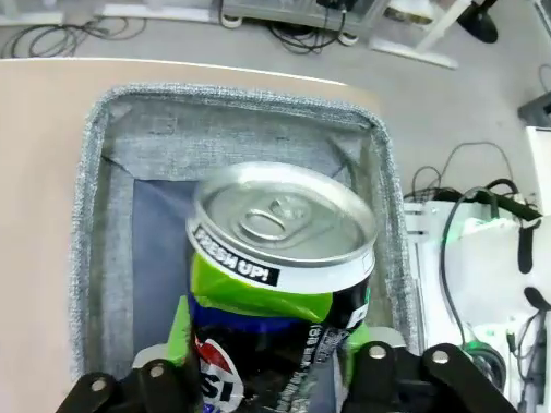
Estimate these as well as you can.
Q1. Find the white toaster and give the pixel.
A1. Not in the image.

Q2. So how far away from us is the dark can at <277, 278> in this picture, in cm?
A2. 9.6 centimetres.

